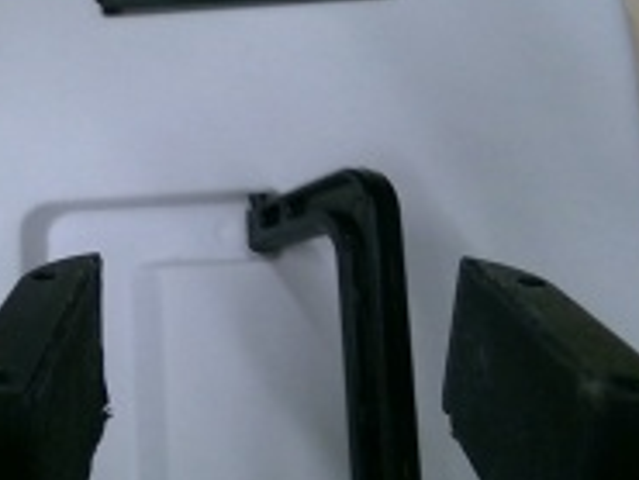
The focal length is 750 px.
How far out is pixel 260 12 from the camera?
17.7 cm

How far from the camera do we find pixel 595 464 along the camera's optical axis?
0.245 ft

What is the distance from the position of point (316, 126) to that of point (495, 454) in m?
0.099

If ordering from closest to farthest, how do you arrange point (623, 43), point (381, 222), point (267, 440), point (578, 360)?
1. point (578, 360)
2. point (381, 222)
3. point (267, 440)
4. point (623, 43)

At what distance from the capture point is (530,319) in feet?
0.285

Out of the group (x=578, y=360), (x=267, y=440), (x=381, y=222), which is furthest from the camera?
(x=267, y=440)

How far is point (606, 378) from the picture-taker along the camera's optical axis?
0.075m

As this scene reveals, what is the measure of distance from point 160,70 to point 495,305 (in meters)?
0.109

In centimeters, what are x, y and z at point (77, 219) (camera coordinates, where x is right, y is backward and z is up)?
(-5.6, -16.9, 0.5)

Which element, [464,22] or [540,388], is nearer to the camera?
[540,388]

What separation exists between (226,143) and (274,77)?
1.9 centimetres

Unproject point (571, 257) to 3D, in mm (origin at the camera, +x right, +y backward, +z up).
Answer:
(56, -180, -4)

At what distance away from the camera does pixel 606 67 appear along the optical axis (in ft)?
0.608

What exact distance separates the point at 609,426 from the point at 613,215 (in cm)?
11.7

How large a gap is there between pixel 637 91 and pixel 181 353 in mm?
121

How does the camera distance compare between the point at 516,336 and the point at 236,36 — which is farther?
the point at 236,36

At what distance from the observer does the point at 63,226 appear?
16.8 cm

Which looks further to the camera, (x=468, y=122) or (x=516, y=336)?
(x=468, y=122)

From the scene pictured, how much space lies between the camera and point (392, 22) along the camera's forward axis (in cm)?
17.9

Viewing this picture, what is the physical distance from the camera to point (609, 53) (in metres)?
0.186

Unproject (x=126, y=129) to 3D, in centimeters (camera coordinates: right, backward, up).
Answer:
(-4.5, -17.0, 2.6)

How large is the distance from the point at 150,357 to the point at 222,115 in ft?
0.190

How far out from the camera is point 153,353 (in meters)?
0.166
